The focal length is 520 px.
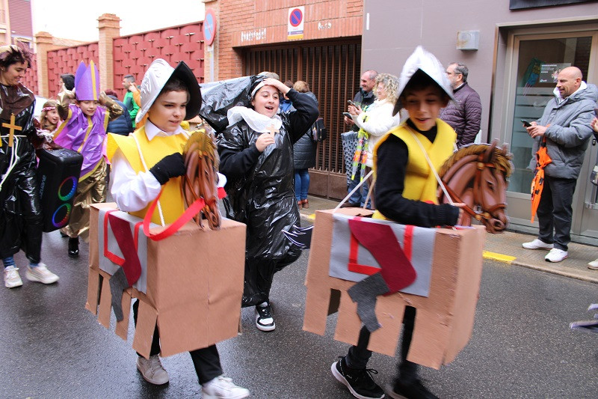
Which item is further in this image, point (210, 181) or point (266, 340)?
point (266, 340)

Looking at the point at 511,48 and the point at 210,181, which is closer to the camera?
the point at 210,181

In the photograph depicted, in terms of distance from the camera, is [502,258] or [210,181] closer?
[210,181]

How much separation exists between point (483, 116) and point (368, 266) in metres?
5.04

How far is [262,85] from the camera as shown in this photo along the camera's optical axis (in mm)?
3504

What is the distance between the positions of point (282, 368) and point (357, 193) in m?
4.22

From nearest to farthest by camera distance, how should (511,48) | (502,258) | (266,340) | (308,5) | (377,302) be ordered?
(377,302), (266,340), (502,258), (511,48), (308,5)

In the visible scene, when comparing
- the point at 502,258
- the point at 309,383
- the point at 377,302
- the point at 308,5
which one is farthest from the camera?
the point at 308,5

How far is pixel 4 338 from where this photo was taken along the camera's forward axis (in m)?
3.67

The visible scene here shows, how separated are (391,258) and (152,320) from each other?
1084 millimetres

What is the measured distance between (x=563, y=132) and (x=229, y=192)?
367 cm

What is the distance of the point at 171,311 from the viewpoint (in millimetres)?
2305

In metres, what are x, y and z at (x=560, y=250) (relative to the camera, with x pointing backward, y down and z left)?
(-5.48, 0.53, -2.75)

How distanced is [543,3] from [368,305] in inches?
209

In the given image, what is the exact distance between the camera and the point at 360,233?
90.7 inches

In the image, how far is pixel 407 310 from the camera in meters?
2.50

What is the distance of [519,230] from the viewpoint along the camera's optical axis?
6594mm

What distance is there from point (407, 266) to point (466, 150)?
58 centimetres

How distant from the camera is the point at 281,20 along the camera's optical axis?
916 centimetres

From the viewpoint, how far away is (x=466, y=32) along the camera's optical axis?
21.7ft

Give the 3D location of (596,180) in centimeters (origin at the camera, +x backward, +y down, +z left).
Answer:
(-482, -17, -275)

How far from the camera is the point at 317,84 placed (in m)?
9.15

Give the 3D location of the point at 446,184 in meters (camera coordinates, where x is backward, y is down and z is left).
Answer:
(-2.32, -0.07, -0.66)
